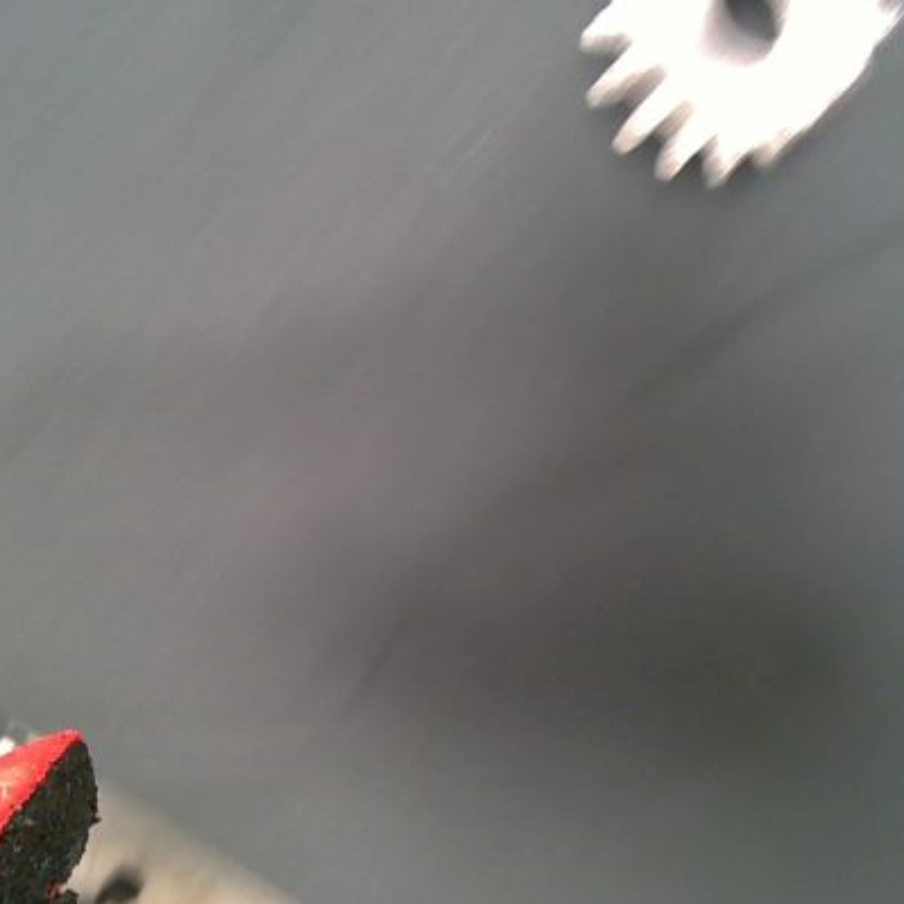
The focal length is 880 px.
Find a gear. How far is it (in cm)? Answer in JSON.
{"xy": [728, 96], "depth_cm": 15.1}
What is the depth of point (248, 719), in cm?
22.3
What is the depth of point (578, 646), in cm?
20.3
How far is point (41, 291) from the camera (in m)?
0.18
